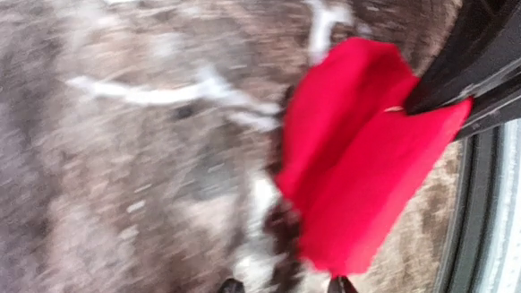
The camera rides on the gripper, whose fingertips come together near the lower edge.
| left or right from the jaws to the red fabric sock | Right. |
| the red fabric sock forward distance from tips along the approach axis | 2.3 cm. |
